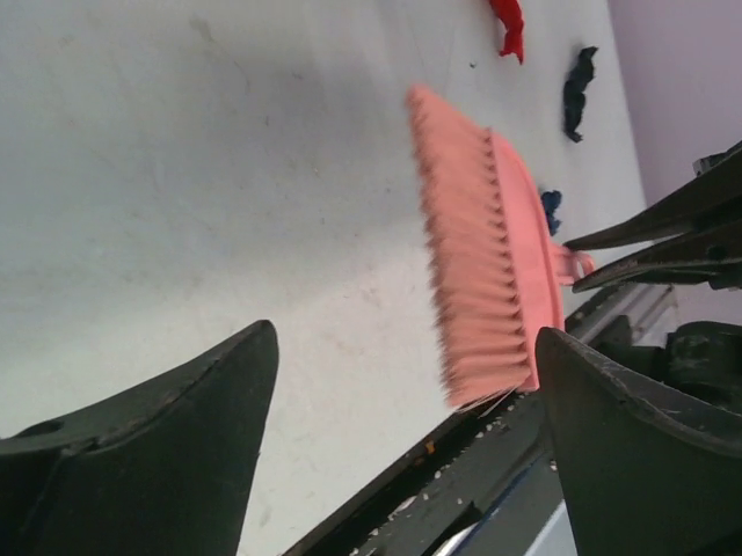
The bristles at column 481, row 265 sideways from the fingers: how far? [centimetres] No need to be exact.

right 3

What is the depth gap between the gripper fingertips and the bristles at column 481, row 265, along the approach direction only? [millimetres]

51

